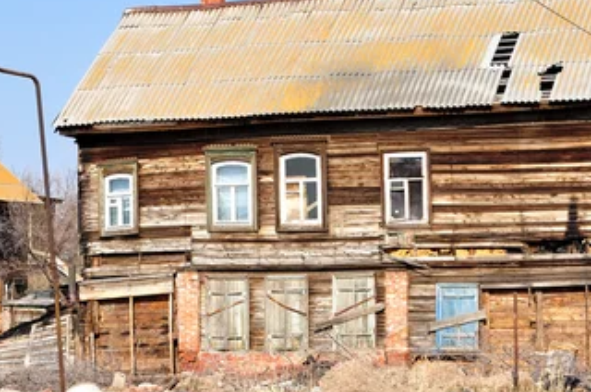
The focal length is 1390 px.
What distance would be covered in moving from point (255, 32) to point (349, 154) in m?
4.63

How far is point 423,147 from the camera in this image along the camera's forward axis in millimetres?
27286

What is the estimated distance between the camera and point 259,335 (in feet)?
92.0

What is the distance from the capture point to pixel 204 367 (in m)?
28.2

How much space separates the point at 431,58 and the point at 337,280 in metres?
4.93

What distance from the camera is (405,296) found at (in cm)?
2714

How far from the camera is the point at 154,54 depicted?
3076cm

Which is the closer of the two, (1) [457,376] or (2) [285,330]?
(1) [457,376]

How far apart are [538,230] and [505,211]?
2.39ft

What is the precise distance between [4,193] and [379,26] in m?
21.9

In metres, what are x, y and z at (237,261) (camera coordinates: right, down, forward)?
(-1.18, 1.33, 28.14)

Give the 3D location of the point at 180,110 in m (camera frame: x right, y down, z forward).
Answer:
(-2.37, -1.77, 28.46)

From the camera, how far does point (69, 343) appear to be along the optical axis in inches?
1164

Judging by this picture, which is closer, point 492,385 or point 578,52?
point 492,385

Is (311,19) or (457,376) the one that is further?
(311,19)

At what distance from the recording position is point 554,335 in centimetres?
2627

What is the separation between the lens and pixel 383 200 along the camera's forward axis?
90.0 feet

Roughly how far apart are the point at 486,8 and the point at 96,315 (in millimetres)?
10554

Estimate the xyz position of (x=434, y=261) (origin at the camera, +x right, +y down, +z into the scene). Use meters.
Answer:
(2.71, 1.28, 26.96)

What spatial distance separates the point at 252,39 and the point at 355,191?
4.93 m

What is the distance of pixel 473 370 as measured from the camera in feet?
82.1
